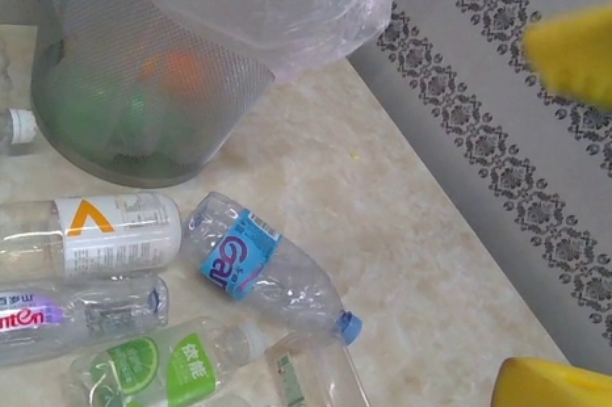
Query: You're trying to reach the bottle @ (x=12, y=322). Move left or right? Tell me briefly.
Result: Left, judging by the image.
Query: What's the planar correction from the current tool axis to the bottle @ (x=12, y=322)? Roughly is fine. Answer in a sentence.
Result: Move the gripper 15 centimeters to the left and 16 centimeters down.
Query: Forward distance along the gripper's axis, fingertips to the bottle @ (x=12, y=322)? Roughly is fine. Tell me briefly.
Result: The bottle @ (x=12, y=322): 20 centimeters.
